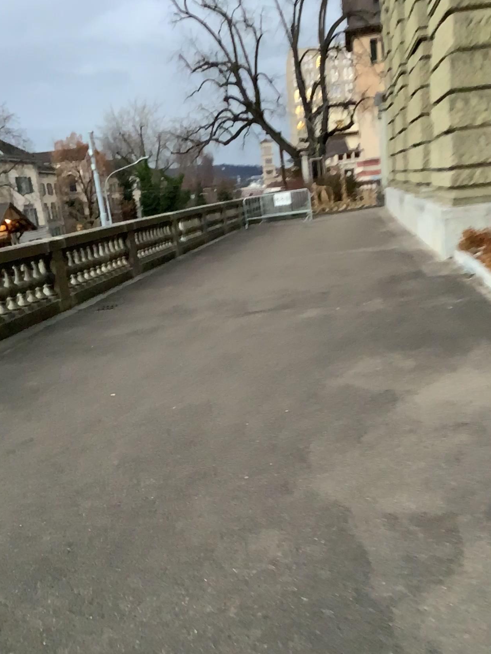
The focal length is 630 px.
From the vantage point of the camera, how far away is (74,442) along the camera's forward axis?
3.90 metres

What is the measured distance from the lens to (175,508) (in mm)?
2913

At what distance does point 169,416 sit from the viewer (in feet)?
13.5

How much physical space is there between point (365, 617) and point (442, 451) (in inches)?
48.6

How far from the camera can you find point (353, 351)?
486 cm

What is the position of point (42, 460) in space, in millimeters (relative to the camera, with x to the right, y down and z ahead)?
(-1197, 790, 3717)

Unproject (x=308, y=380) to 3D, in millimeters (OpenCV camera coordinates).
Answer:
(445, 379, 4386)

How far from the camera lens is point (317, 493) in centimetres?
287

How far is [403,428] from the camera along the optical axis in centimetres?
342

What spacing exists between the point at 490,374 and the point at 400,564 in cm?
203

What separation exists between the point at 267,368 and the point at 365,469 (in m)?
1.84

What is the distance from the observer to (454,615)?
2.00m

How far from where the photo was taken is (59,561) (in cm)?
262

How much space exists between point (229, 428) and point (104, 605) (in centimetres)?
160

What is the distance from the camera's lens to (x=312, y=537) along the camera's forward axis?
2.53m

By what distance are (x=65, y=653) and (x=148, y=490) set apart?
108 cm

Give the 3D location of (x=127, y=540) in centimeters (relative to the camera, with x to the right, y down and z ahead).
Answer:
(-50, 92, 269)
